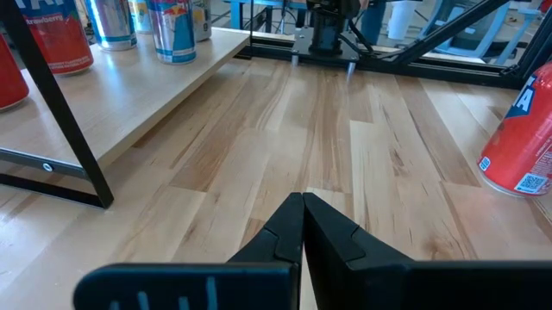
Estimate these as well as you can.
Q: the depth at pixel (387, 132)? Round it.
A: 14 in.
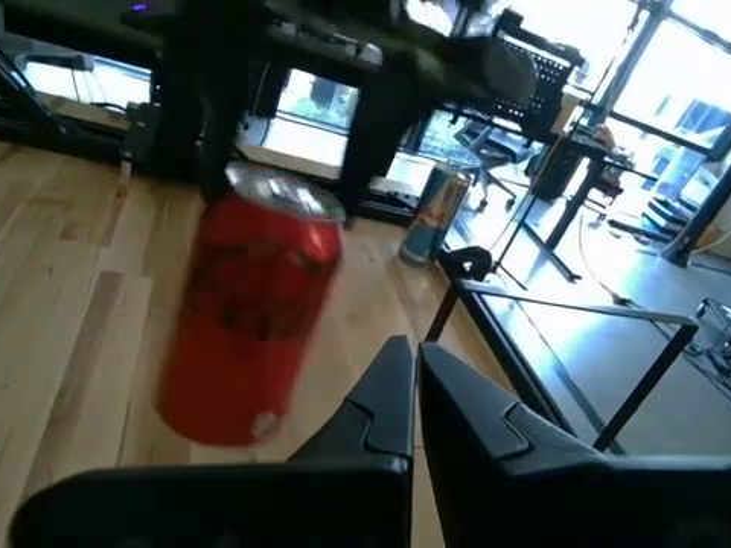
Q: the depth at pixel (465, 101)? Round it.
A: 9 in.
